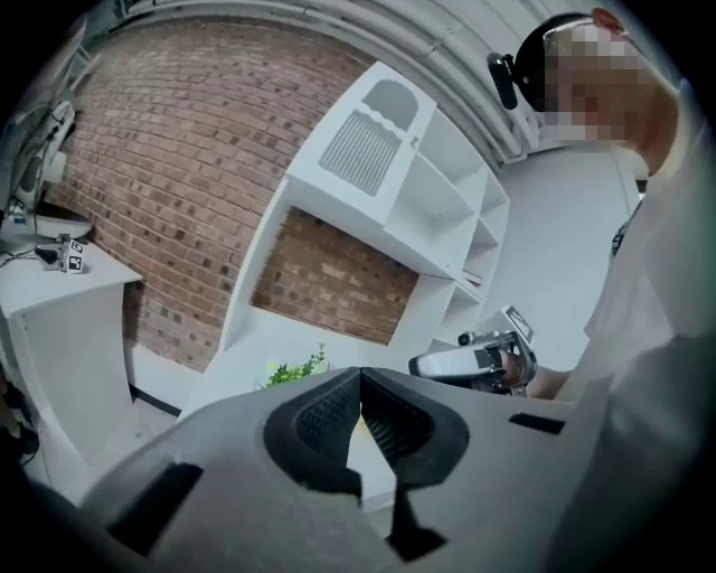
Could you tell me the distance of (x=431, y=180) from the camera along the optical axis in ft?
1.904

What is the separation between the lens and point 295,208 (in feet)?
2.166

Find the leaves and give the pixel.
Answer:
(295, 372)

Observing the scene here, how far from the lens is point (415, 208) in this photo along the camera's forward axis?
0.782m

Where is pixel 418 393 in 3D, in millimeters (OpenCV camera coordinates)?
(29, 52, 70)

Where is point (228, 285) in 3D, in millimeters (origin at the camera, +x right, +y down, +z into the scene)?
(-545, 7, 610)

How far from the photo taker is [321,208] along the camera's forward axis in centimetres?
52.4

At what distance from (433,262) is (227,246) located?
81.1cm

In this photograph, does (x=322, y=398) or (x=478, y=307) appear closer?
(x=322, y=398)

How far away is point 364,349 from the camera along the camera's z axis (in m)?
0.814

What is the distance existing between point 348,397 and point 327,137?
54.7 centimetres

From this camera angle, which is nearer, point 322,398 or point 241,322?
point 322,398

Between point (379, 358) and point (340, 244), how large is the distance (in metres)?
0.602

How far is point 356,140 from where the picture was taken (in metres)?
0.403

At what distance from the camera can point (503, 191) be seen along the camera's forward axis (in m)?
0.712

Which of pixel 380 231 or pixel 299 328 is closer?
pixel 380 231

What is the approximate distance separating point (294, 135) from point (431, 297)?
96.7 cm

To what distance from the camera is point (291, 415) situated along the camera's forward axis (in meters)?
0.053
